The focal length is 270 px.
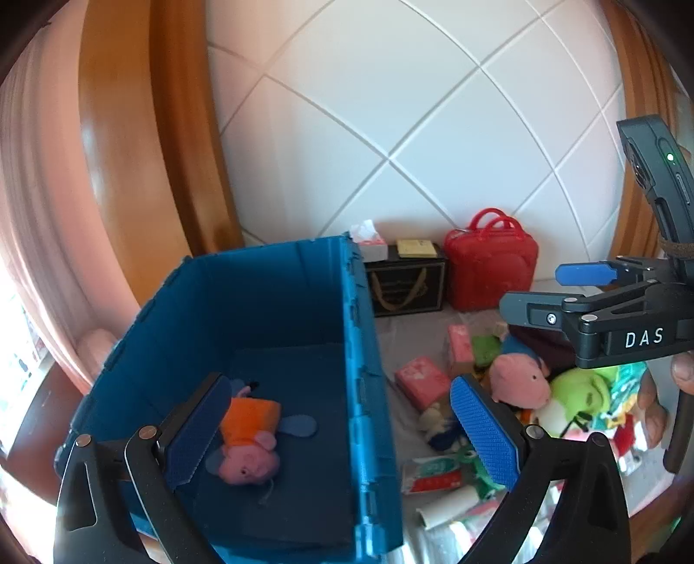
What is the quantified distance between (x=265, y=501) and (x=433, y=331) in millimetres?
590

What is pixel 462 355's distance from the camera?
518mm

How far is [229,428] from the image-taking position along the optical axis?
43.1 cm

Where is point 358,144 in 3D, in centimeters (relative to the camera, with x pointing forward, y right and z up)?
(62.0, 4.2, 39.8)

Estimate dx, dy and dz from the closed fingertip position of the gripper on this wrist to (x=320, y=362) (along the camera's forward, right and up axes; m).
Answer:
(0.526, -0.055, -0.130)

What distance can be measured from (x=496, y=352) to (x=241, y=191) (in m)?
0.784

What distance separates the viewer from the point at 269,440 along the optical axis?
1.428ft

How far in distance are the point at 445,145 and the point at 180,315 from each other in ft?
2.574

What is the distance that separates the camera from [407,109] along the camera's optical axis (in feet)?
1.841

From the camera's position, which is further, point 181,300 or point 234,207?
point 234,207

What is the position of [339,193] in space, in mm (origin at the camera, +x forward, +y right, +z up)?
(697, -8, 282)

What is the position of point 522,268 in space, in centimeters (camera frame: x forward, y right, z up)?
(64.3, 52.1, 8.0)

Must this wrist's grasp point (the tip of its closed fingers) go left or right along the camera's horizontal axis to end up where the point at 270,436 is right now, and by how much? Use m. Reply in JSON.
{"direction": "left", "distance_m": 0.134}

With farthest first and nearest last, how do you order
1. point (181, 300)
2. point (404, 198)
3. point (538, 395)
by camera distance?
point (404, 198)
point (181, 300)
point (538, 395)

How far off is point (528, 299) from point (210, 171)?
671mm

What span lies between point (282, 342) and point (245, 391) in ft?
0.715

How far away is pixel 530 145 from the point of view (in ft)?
1.910

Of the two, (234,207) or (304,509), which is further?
(234,207)

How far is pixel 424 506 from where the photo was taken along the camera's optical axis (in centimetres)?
32.7

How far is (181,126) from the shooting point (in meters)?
0.462

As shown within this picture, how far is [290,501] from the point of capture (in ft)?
1.237

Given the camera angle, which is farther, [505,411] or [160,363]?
[160,363]

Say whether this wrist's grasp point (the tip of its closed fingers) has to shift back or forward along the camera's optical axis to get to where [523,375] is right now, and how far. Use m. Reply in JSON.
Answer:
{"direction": "forward", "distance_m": 0.198}

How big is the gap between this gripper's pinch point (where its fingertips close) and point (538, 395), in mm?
367

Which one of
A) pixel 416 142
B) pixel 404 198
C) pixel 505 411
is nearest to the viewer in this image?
pixel 505 411

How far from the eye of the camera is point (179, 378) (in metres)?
0.446

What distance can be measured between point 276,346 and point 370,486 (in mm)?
586
